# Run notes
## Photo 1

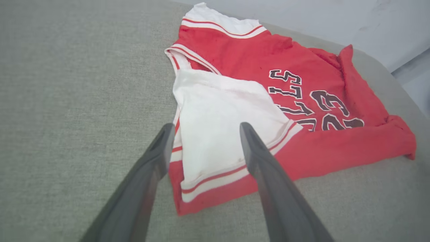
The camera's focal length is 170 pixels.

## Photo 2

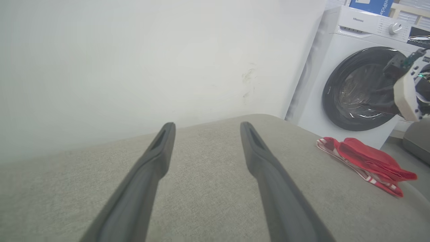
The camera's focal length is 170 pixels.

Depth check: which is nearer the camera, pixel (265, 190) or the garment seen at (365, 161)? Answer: The nearer one is pixel (265, 190).
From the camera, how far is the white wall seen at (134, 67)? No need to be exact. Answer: Maybe 44 centimetres.
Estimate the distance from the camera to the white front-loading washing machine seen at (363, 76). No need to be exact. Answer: The camera is 89 centimetres from the white front-loading washing machine seen at (363, 76).
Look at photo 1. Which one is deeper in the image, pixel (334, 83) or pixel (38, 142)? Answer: Pixel (334, 83) is farther.
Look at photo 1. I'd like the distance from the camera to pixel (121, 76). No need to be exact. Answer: Close to 19 centimetres.
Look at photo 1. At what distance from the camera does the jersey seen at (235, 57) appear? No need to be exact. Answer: 26 centimetres or so.
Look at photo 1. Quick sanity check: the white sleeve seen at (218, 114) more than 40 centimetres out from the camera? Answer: no
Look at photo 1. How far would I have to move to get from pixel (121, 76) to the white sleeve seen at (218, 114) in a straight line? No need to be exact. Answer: Close to 12 centimetres.
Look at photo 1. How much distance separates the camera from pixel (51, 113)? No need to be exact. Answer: 15 centimetres from the camera.
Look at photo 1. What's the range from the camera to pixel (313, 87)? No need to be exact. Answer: About 28 centimetres.
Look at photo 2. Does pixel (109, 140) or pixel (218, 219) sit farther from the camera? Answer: Pixel (109, 140) is further.
